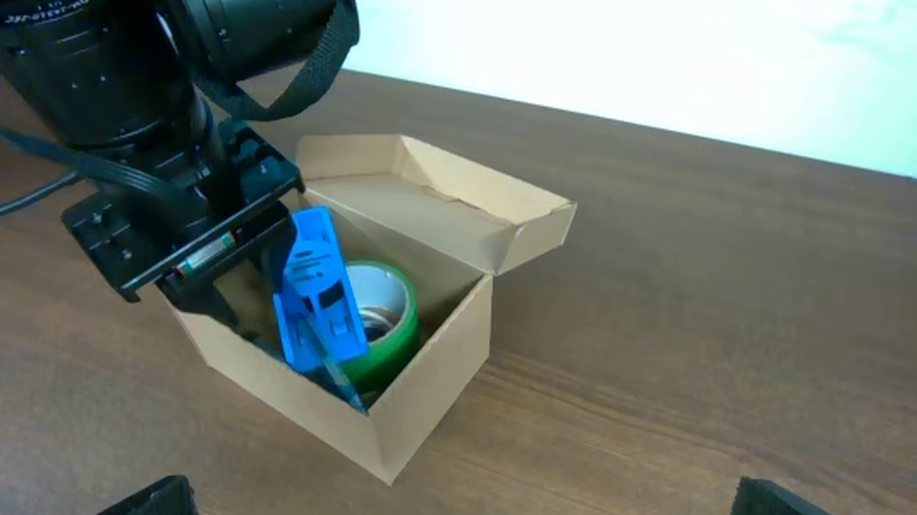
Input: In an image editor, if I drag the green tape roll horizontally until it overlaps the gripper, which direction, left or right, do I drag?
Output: right
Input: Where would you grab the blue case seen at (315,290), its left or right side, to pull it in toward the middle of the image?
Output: right
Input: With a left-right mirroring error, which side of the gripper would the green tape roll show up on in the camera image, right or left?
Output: right
